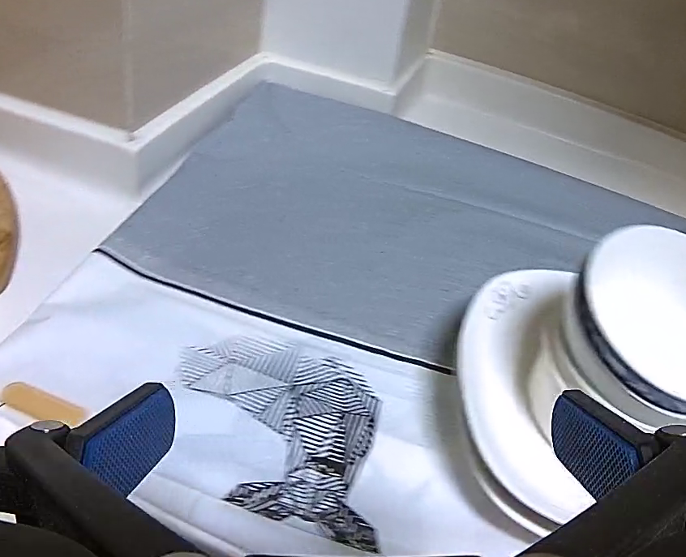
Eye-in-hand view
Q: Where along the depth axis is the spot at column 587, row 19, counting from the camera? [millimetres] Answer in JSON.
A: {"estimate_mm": 613}
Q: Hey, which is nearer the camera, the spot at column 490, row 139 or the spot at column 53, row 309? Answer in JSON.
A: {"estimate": "spot at column 53, row 309"}
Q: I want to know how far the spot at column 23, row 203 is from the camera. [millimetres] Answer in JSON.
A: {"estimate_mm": 452}
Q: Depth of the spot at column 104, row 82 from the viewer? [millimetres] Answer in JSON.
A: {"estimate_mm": 431}
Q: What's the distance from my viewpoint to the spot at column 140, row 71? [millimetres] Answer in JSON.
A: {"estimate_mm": 435}
